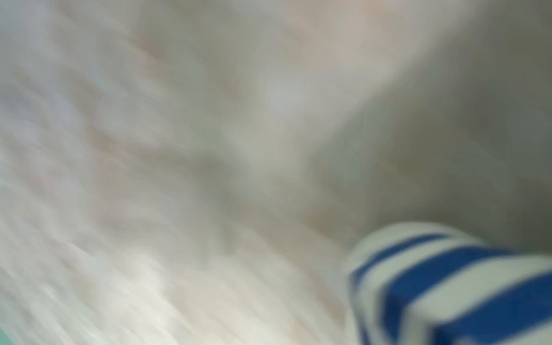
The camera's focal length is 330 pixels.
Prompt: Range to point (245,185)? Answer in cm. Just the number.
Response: 10.4

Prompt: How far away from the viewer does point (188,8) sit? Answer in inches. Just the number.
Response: 3.7

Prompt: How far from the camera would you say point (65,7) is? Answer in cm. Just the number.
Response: 12.0

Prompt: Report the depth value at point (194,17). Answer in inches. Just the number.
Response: 3.7

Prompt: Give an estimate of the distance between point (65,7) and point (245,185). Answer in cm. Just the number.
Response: 8.1

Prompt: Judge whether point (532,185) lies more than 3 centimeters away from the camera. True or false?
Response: true

